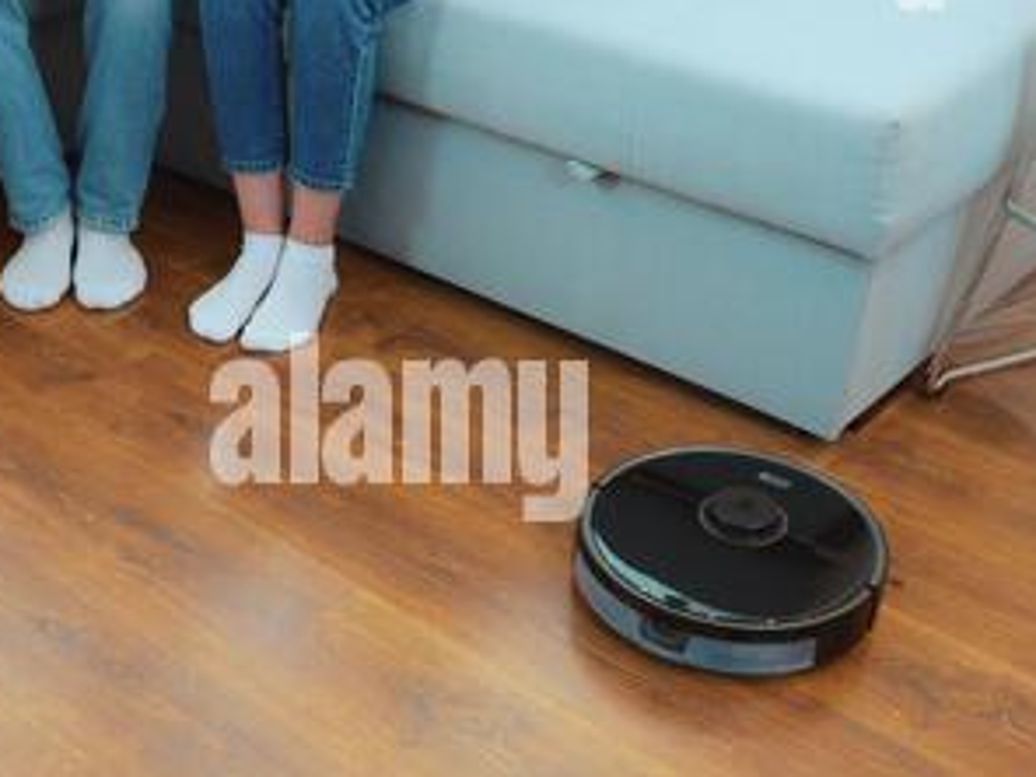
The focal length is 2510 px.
<question>Does the black robot vacuum cleaner measure less than 2 feet from side to side? Return JSON.</question>
<answer>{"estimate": true}</answer>
<question>Which is farther away in this picture, the black robot vacuum cleaner or the white sock at (295, 299)? Return JSON.</question>
<answer>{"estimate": "white sock"}</answer>
